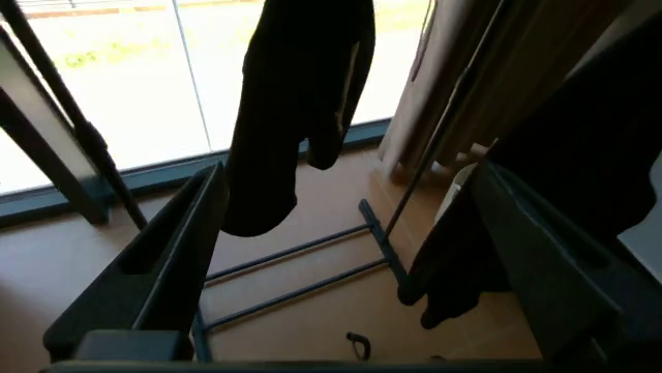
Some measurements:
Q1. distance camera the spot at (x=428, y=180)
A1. 1.59 m

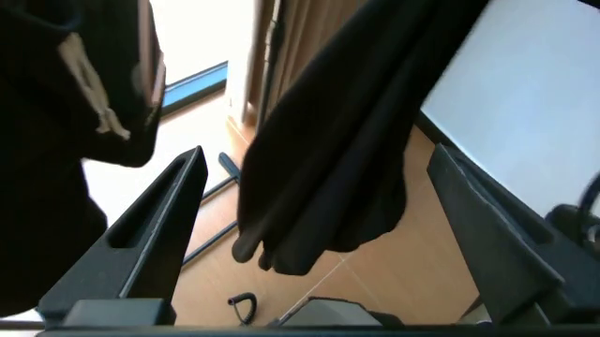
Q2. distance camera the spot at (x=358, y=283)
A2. 1.19 m

